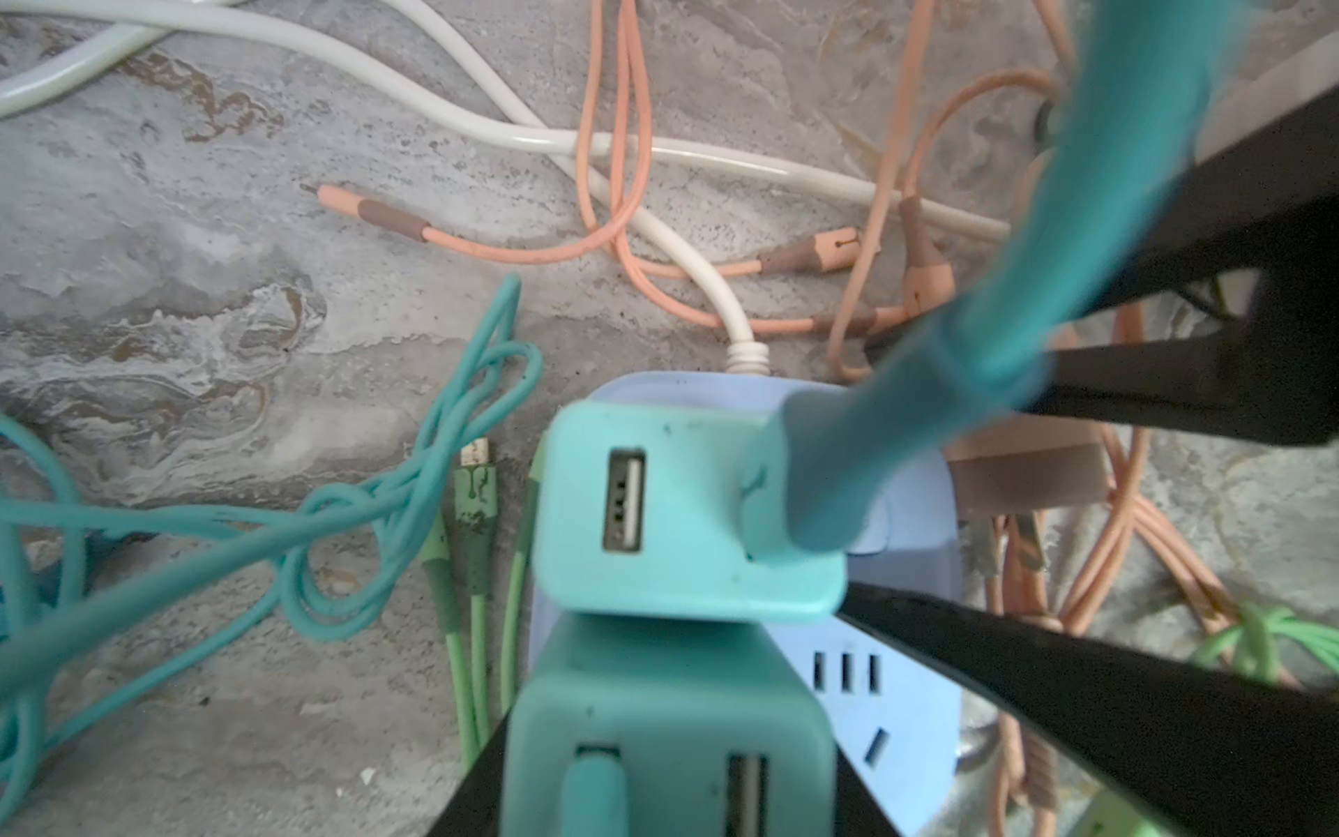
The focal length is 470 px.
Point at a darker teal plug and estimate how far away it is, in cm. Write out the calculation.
Position in the image: (667, 695)
Endpoints: (508, 725), (830, 725)
Apparent span = 830 - 508 = 322 px
True span ≈ 3.9 cm
Distance from the camera = focal length * true span / apparent span = 470 * 3.9 / 322 = 5.7 cm
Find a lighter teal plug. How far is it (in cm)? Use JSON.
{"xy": [688, 508], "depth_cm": 5.9}
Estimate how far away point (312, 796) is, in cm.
12.1
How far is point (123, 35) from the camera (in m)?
0.140
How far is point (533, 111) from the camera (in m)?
0.148
